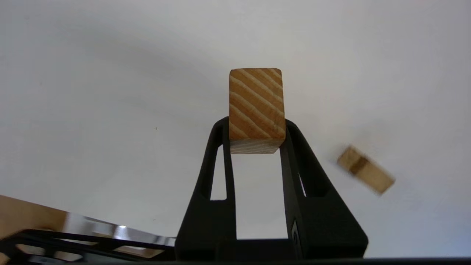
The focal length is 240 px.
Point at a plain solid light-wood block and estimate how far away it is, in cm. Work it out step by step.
Pixel: (256, 106)
Opposite edges: (229, 111), (284, 111)
Size in the image = 284 − 229 = 55 px
Real size ≈ 2.5 cm
Distance from the camera = focal length × real size / size in the image = 240 × 2.5 / 55 = 10.9 cm
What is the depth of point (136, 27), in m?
0.25
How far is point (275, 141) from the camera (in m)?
0.11
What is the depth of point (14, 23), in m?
0.23
